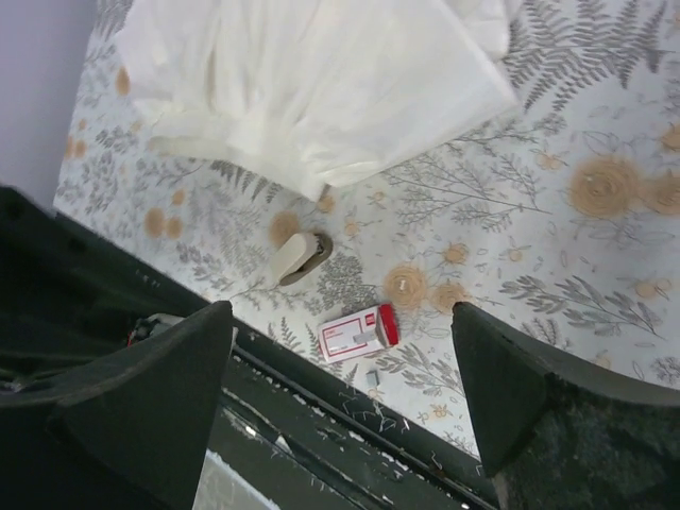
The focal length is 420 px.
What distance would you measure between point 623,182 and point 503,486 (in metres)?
0.275

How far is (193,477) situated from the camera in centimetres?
11.1

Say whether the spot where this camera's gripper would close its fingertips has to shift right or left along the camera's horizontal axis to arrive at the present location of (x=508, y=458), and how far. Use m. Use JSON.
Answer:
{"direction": "right", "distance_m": 0.040}

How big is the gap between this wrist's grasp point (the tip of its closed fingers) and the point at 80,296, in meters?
0.165

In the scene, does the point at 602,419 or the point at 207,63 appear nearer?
the point at 602,419

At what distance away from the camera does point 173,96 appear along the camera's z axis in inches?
18.78

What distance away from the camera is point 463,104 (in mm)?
328

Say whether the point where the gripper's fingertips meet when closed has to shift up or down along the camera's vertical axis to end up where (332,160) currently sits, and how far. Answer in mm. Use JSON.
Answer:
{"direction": "up", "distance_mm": 104}

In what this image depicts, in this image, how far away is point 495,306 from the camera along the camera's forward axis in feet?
1.102

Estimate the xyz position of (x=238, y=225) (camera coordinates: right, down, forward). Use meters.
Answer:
(-0.120, -0.039, 0.473)

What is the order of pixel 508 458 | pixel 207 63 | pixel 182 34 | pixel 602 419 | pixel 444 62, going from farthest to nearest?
pixel 182 34, pixel 207 63, pixel 444 62, pixel 508 458, pixel 602 419

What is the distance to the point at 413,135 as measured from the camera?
0.345 m

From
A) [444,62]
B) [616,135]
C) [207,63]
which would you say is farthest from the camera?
[207,63]

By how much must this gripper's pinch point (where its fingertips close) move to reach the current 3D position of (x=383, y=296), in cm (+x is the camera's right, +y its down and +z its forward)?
(3.7, 1.6, 23.5)

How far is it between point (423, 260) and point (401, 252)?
0.073ft

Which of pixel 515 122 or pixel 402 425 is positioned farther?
pixel 402 425

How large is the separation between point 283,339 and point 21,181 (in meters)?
0.562

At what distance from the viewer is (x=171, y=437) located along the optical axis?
9.6cm

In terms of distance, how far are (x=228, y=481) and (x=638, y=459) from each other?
0.498 meters

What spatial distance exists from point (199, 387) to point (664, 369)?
311mm

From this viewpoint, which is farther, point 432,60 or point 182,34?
point 182,34

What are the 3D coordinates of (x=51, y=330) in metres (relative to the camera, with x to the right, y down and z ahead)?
(-0.146, 0.036, 0.206)

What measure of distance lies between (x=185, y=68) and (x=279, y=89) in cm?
12.5

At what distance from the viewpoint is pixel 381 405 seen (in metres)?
0.398

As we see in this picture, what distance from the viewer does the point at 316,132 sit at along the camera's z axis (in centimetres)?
37.4

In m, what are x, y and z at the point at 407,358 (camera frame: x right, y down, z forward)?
(0.057, 0.088, 0.371)

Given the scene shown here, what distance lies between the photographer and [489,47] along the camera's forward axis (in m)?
0.317
